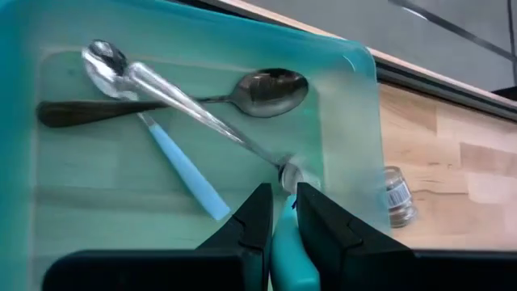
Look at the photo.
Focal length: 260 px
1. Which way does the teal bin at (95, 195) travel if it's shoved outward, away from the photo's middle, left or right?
Left.
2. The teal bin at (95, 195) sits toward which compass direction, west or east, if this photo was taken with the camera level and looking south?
East.
